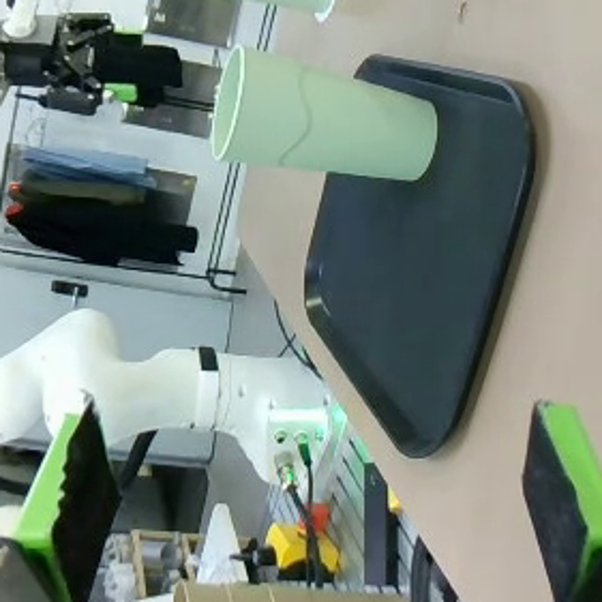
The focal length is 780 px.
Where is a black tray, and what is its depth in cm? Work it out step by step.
Pixel: (410, 258)
Endpoints: (367, 403), (460, 71)
Size in pixels = √((460 - 367)² + (403 - 71)²) = 345 px
Real size ≈ 26.5 cm
Depth = focal length · real size / size in pixels = 780 · 26.5 / 345 = 59.9 cm
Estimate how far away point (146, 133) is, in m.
4.264
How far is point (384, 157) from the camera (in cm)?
57.3
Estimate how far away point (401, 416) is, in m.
0.557
